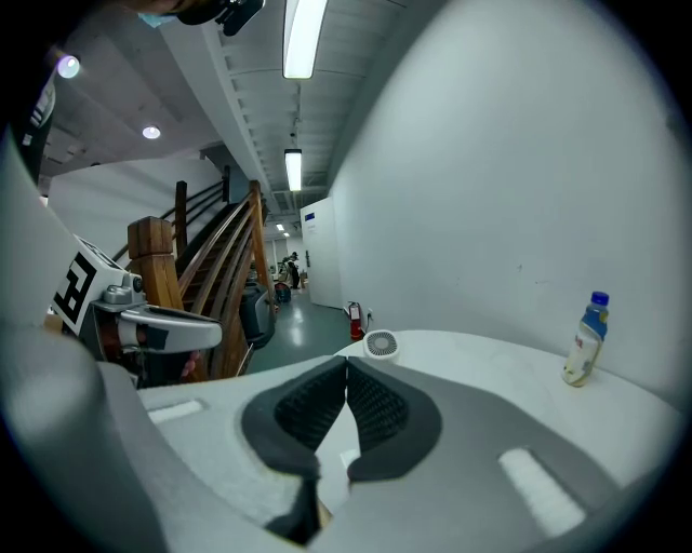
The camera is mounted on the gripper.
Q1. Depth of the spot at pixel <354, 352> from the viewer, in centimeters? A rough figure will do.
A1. approximately 47 centimeters

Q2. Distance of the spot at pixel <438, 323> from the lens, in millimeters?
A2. approximately 736 millimeters

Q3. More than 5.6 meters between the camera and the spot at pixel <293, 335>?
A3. no

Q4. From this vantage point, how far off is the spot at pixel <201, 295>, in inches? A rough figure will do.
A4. approximately 33 inches

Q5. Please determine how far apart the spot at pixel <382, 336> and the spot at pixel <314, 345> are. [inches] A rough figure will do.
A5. approximately 74 inches

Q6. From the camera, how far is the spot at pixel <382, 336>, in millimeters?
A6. approximately 310 millimeters

